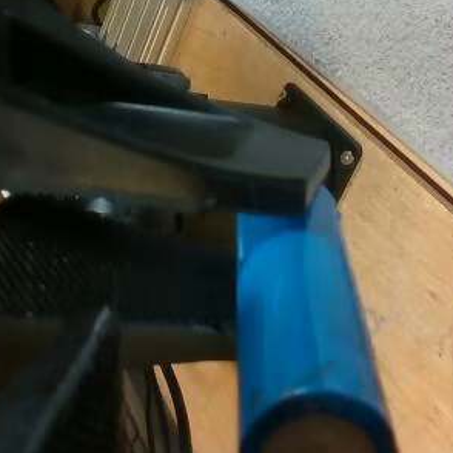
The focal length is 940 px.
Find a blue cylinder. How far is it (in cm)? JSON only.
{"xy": [310, 385], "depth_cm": 10.9}
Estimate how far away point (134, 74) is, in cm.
17.8
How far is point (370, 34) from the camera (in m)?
0.53
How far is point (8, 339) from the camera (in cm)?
15.8
